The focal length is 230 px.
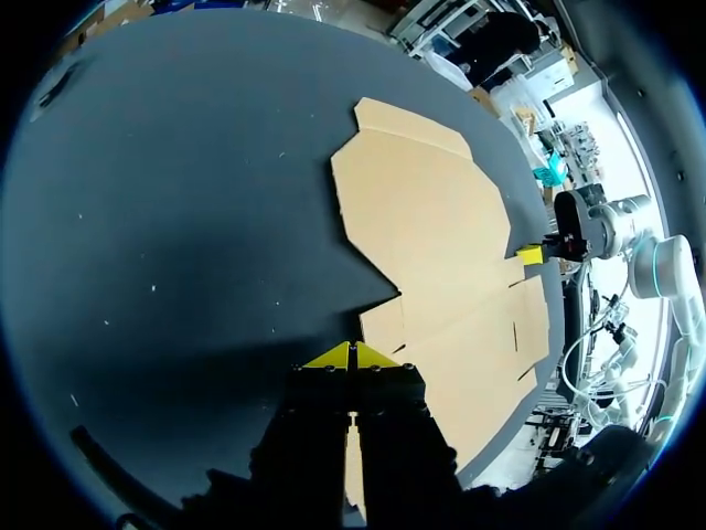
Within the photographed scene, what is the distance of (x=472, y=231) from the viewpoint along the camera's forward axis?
0.225 metres

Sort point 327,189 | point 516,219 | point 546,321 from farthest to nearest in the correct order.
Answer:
1. point 516,219
2. point 546,321
3. point 327,189

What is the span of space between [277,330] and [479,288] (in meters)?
0.194

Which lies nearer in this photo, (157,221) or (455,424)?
(157,221)

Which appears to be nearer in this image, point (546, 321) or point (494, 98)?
point (546, 321)

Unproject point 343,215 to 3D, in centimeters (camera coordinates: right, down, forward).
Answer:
(-0.7, -2.8, 14.6)

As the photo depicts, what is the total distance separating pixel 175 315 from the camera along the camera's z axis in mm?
91

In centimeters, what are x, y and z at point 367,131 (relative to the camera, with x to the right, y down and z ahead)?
(1.1, -10.9, 17.8)

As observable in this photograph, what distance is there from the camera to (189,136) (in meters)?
0.107

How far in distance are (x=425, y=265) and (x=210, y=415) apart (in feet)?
0.589

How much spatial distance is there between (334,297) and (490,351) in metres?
0.190

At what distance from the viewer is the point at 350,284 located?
14.4 centimetres

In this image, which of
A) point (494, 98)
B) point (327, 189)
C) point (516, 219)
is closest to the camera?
point (327, 189)

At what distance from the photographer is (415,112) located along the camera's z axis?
0.758 ft

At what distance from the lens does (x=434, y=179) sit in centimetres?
20.8

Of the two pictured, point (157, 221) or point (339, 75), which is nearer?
point (157, 221)

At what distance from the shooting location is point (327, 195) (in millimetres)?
149

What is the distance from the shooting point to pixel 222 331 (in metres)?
0.102

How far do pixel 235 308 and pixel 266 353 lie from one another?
0.095 ft

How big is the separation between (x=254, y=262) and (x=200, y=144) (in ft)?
0.287

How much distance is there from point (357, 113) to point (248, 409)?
9.16 inches

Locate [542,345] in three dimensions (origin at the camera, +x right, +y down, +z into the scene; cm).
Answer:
(28.8, 13.2, 25.3)

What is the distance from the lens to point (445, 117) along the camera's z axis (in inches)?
10.54
